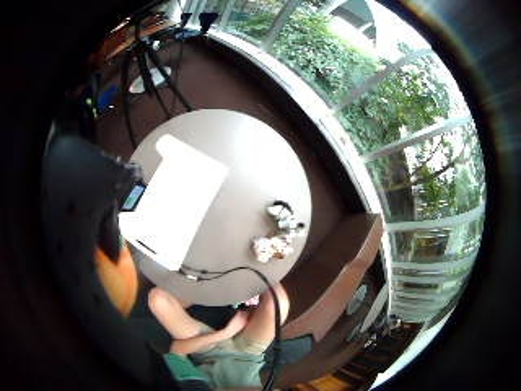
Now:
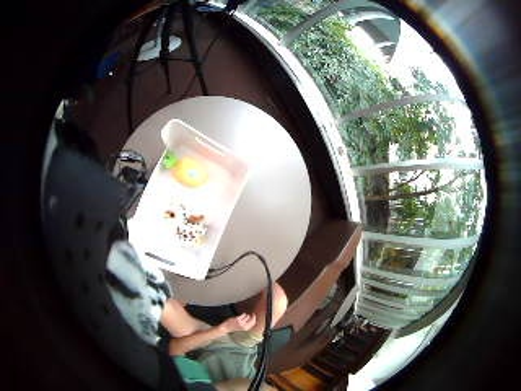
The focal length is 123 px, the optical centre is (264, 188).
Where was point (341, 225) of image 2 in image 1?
[359, 219]
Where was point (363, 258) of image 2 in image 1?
[392, 253]
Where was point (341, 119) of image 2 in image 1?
[339, 110]
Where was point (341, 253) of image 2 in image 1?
[360, 249]
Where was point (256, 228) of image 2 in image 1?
[247, 223]
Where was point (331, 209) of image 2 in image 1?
[347, 204]
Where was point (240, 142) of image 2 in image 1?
[223, 144]
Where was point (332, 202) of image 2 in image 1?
[347, 197]
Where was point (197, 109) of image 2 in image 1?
[184, 124]
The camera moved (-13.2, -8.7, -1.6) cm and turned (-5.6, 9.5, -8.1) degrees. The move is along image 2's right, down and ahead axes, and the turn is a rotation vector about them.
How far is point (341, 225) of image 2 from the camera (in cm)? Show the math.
Same point in image 1: (359, 219)
Lens distortion: too large to triangulate
Depth by eye ≈ 120.9 cm
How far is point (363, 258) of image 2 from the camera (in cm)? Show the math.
Same point in image 1: (392, 253)
Lens distortion: too large to triangulate
Depth by eye ≈ 159.3 cm
